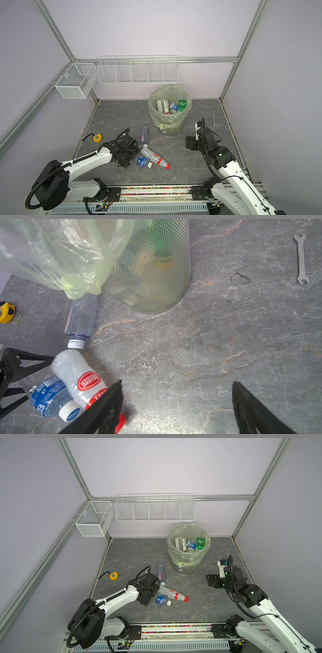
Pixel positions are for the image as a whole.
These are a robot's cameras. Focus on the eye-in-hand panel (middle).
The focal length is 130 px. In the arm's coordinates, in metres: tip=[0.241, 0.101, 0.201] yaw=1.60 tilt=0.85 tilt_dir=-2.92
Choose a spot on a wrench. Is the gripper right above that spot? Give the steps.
Wrench: at (301, 259)
Spot straight below the gripper: (194, 375)
Gap right in the image ≈ 0.264 m
Gap up in the image ≈ 0.239 m
Image right, in the arm's axes = (cos(yaw), sin(yaw)) = (cos(1.60), sin(1.60)) = (-0.029, 1.000)
Image up, in the arm's axes = (-sin(yaw), cos(yaw)) = (-1.000, -0.029)
Move = gap right × image right + gap up × image up = 0.264 × (-0.029, 1.000) + 0.239 × (-1.000, -0.029) = (-0.247, 0.257) m
Goal = tip + move = (0.241, 0.101) + (-0.247, 0.257) = (-0.006, 0.358) m
Length of the move = √((-0.247)² + 0.257²) = 0.356 m
Lined up (within 0.02 m)? 0.356 ≥ 0.02, so no
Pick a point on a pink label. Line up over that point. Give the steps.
Pink label: at (81, 317)
Spot straight below the gripper: (194, 375)
Gap right in the image ≈ -0.281 m
Gap up in the image ≈ 0.129 m
Image right, in the arm's axes = (cos(yaw), sin(yaw)) = (cos(1.60), sin(1.60)) = (-0.029, 1.000)
Image up, in the arm's axes = (-sin(yaw), cos(yaw)) = (-1.000, -0.029)
Move = gap right × image right + gap up × image up = -0.281 × (-0.029, 1.000) + 0.129 × (-1.000, -0.029) = (-0.121, -0.285) m
Goal = tip + move = (0.241, 0.101) + (-0.121, -0.285) = (0.120, -0.184) m
Length of the move = √((-0.121)² + (-0.285)²) = 0.310 m
Lined up to begin with (within 0.02 m)? 0.310 ≥ 0.02, so no
